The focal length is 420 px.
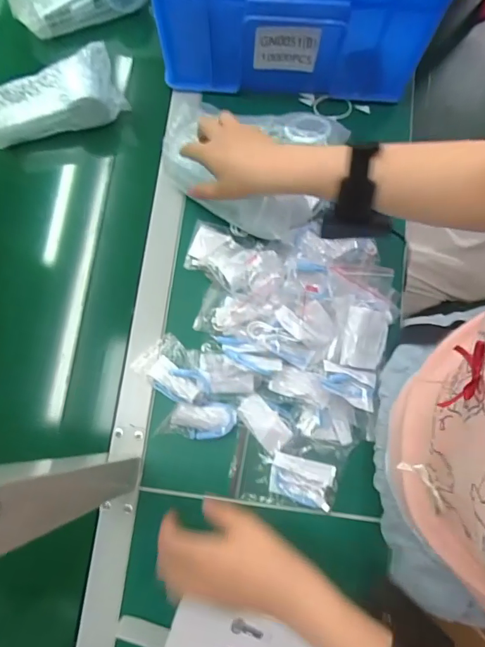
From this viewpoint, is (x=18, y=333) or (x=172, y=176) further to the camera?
(x=18, y=333)

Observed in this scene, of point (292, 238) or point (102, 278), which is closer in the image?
point (292, 238)

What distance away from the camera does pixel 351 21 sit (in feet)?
1.651

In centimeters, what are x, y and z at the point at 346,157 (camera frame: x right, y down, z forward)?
(9.2, -14.6, 39.2)

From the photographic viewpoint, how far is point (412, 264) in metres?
1.092

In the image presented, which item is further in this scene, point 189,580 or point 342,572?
point 342,572

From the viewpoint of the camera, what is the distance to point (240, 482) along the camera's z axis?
0.487m

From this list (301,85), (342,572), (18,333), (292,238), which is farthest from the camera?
(18,333)

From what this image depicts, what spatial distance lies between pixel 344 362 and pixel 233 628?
30.4 centimetres

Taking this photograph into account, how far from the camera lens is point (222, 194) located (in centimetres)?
45.9

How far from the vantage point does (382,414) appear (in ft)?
1.413

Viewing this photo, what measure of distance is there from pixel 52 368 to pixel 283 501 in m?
0.721

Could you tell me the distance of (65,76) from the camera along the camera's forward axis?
0.552 metres

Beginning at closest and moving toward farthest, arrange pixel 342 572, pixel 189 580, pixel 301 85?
pixel 189 580, pixel 342 572, pixel 301 85

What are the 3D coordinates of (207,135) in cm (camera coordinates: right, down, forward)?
(-3.8, -19.8, 46.9)

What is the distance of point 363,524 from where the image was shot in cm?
47.7

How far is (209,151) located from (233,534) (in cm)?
36.3

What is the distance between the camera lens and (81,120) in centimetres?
59.0

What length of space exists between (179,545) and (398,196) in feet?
1.161

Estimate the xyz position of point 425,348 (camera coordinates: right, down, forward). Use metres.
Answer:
(0.190, 0.028, 0.444)

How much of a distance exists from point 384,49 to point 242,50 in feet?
0.570

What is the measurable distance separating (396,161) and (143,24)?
497mm

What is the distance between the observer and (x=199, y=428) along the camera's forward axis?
1.618ft
